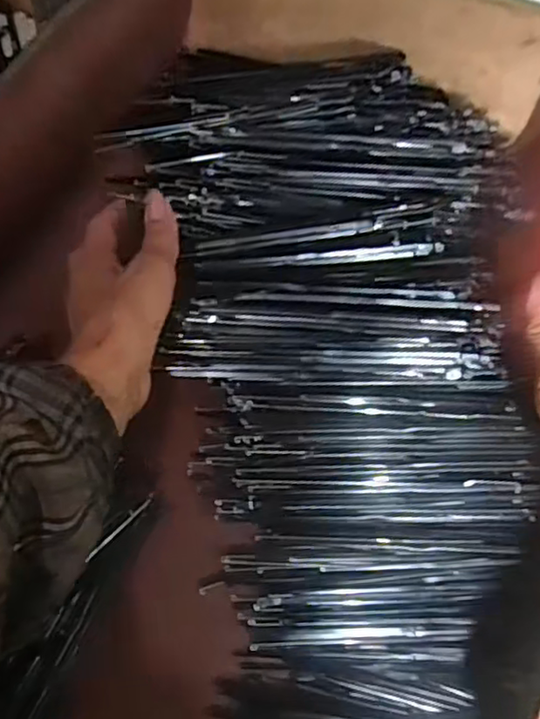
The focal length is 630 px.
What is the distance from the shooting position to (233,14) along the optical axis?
0.580 m

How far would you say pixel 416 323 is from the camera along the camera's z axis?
0.413m

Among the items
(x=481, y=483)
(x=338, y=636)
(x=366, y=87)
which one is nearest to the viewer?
(x=338, y=636)

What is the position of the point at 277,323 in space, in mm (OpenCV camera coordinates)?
(1, -15, 415)

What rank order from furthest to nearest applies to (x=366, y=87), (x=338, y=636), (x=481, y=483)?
1. (x=366, y=87)
2. (x=481, y=483)
3. (x=338, y=636)

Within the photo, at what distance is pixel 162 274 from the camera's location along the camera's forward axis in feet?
1.200

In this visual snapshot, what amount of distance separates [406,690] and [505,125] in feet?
1.368

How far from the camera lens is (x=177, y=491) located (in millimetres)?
382

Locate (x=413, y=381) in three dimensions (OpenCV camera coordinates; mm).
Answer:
(80, 20, 398)

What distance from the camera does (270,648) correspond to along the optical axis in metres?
0.336

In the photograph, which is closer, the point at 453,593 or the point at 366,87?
the point at 453,593

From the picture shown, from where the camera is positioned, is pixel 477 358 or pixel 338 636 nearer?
pixel 338 636

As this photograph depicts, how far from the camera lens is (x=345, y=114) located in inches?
19.83

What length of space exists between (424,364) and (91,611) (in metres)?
0.243

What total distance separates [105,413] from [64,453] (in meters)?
0.047

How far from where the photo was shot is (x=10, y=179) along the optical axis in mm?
410

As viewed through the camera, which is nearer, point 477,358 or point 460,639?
point 460,639

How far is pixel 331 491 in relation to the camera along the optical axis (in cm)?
38.1

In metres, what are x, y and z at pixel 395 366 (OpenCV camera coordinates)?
(0.070, 0.012, 0.400)

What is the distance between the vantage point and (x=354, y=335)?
1.351 feet

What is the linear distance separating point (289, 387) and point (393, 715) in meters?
0.195

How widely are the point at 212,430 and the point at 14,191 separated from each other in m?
0.197

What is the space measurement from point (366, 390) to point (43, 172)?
252 millimetres
